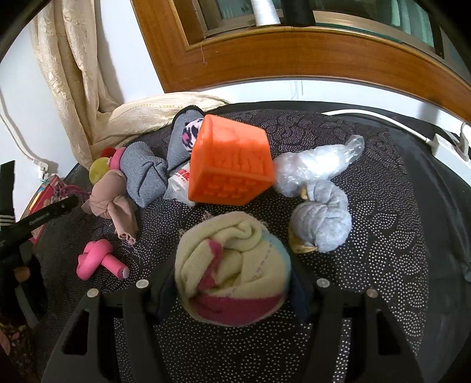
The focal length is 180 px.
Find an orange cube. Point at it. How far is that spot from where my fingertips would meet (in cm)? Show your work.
Where the fingertips would meet: at (233, 250), depth ≈ 12.9 cm
Orange cube: at (230, 162), depth ≈ 11.8 cm
Ahead = object depth − fingertip depth = 11.8 − 12.9 = -1.1 cm
Right of the fingertips ≈ -0.3 cm
Down from the fingertips ≈ -6.2 cm
Total distance = √(ahead² + right² + down²) = √((-1.1)² + (-0.3)² + (-6.2)²) = 6.3 cm
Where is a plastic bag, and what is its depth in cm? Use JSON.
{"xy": [315, 168], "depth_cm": 13.1}
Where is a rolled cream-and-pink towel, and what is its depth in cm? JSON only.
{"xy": [232, 265], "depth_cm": 8.2}
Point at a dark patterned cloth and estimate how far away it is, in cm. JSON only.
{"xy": [383, 206], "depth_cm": 12.4}
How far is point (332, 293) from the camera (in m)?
0.062
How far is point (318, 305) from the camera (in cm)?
6.0
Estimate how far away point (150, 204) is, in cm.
20.2
